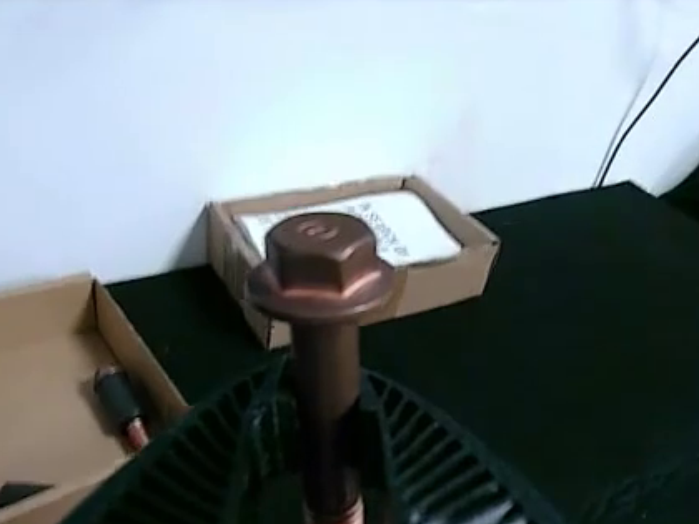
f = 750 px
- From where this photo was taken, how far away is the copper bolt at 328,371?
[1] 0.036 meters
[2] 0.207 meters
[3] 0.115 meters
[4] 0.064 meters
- [3] 0.115 meters
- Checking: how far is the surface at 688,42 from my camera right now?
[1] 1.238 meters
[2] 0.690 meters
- [2] 0.690 meters
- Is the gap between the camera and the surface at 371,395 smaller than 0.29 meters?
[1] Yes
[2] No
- [1] Yes
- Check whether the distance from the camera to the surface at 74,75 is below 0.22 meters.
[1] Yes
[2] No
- [2] No
